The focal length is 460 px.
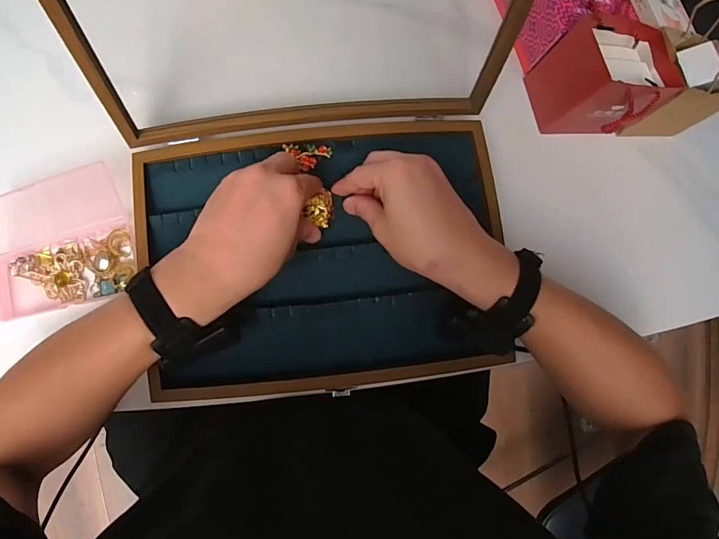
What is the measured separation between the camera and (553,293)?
1.124ft

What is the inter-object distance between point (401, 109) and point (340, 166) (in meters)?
0.085

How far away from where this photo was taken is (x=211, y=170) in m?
0.423

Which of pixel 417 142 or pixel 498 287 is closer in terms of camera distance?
pixel 498 287

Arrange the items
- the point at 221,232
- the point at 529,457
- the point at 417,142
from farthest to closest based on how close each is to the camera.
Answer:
1. the point at 529,457
2. the point at 417,142
3. the point at 221,232

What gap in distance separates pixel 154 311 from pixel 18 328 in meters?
0.241

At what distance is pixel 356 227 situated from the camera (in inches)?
17.03

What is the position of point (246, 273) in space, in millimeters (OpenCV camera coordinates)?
(-81, 2, 326)

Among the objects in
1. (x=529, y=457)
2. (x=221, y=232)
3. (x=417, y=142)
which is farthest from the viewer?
(x=529, y=457)

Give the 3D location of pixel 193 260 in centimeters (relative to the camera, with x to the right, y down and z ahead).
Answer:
(-11.9, -0.7, 31.9)

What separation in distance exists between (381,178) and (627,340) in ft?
0.805

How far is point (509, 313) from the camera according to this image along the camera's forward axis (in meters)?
0.342

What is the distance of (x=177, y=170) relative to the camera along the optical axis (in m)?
0.416

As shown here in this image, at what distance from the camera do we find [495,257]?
0.343m

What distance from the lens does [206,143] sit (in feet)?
1.363

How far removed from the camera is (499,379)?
118.5 cm

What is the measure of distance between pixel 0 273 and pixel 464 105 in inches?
20.74

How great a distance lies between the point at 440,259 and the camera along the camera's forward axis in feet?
1.139

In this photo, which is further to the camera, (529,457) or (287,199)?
(529,457)

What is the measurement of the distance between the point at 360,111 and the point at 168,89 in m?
0.212

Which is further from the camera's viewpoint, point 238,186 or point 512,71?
point 512,71

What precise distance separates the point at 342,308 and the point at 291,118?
7.32 inches

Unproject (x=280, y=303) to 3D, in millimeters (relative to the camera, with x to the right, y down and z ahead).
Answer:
(-72, 31, 415)
